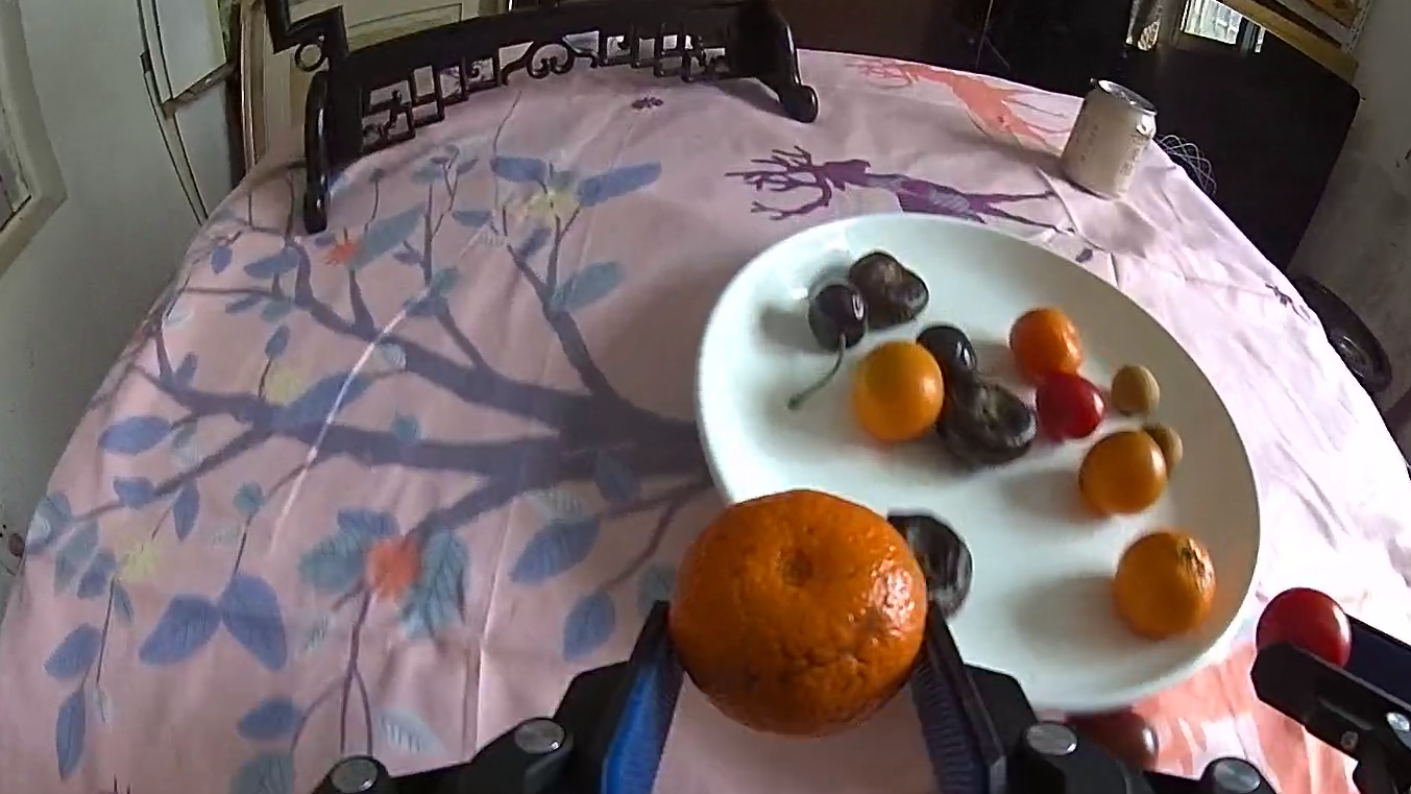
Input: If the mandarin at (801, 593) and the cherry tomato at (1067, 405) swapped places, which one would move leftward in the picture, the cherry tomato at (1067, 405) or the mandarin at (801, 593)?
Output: the cherry tomato
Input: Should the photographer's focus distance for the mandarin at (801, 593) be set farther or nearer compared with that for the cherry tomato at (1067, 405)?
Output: nearer
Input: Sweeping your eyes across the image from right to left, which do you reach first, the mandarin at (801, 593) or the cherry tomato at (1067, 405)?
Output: the cherry tomato
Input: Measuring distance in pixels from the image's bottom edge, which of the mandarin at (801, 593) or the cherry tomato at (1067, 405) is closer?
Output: the mandarin
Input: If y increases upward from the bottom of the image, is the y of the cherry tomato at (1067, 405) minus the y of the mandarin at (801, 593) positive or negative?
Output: positive
